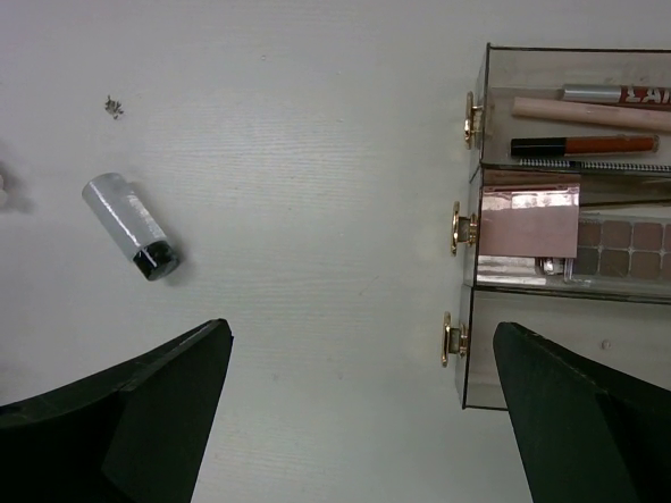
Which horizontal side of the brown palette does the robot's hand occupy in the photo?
left
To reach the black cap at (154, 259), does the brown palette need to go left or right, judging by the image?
left
